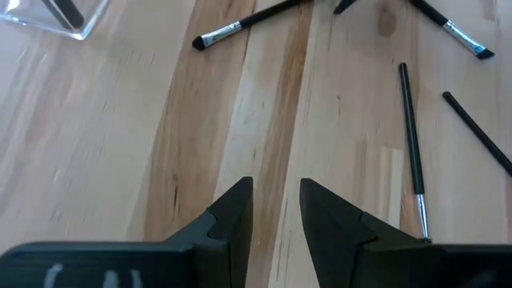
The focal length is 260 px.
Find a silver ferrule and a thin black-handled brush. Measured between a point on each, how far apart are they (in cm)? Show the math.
Silver ferrule: at (477, 48), depth ≈ 22.4 cm
Thin black-handled brush: at (498, 155), depth ≈ 20.7 cm
Offset across the image ≈ 9.3 cm
Depth offset = 22.4 - 20.7 = 1.7 cm
Total distance = √(offset across the image² + depth offset²) = √(9.3² + 1.7²) = 9.5 cm
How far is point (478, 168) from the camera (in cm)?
20.4
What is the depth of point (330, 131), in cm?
18.6
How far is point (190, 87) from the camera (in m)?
0.172
